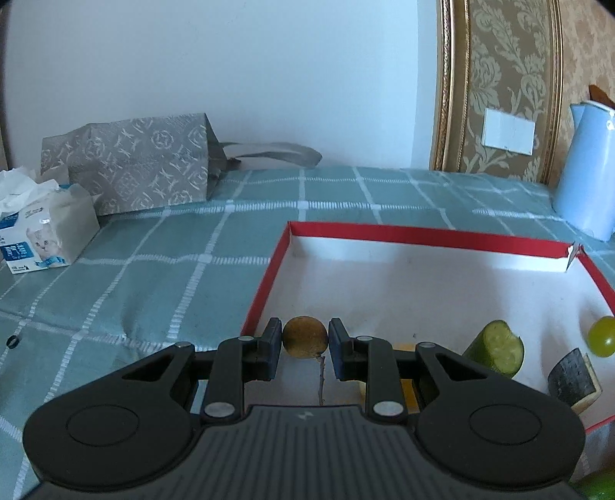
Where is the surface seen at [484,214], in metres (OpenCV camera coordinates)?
(0.252, -0.060, 0.345)

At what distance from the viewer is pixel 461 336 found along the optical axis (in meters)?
0.176

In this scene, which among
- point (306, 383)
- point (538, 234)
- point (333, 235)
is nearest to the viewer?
point (306, 383)

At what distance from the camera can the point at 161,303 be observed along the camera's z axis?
0.210 metres

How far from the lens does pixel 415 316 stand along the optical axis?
0.639 ft

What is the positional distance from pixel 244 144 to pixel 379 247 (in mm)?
292

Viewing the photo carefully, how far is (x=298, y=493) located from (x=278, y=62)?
2.188 feet

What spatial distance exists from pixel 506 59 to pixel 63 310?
0.867 meters

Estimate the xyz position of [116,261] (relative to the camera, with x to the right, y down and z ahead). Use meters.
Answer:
(-0.199, 0.005, 0.258)

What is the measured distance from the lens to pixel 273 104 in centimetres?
57.1

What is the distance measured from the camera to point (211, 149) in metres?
0.360

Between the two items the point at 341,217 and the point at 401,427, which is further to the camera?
the point at 341,217

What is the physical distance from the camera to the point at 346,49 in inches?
19.85

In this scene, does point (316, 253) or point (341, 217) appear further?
point (341, 217)

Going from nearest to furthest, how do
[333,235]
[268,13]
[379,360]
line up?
[379,360]
[333,235]
[268,13]

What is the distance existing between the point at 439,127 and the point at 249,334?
560 millimetres

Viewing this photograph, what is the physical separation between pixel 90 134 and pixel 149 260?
0.752 ft

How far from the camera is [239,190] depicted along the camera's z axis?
15.56 inches

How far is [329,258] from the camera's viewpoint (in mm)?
254

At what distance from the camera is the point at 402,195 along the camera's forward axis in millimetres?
385

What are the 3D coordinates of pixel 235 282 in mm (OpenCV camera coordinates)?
(-58, 22, 234)

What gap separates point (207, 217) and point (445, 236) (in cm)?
26.0
